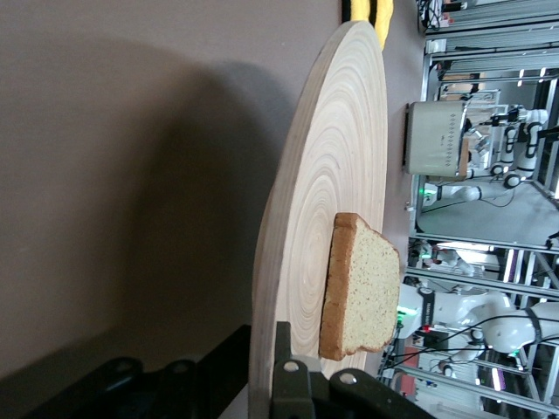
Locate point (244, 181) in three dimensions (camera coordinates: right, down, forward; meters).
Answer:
(-0.026, -0.022, 0.233)

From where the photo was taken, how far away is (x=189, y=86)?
17.2 centimetres

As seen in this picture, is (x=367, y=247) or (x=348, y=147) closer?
(x=348, y=147)

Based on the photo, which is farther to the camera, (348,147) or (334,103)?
(348,147)

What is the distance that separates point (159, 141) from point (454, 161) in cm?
113.4

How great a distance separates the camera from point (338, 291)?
0.233 meters

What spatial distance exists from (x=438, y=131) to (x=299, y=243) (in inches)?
42.29

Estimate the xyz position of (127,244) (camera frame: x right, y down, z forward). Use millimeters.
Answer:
(-68, 14, 147)

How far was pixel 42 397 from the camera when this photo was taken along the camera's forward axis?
0.119m

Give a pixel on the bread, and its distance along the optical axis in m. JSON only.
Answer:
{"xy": [363, 296], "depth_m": 0.261}

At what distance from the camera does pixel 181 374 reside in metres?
0.109

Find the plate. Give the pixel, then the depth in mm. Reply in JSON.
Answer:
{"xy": [341, 191], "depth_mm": 245}

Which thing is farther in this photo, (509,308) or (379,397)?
(509,308)

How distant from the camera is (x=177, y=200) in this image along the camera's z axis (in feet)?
0.568

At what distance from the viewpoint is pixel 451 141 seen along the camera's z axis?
108.7 centimetres

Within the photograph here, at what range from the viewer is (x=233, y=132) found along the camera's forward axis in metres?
0.215

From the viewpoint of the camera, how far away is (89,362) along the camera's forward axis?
13.5 centimetres

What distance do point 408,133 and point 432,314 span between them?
60.5 centimetres

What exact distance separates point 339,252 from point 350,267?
0.013 meters
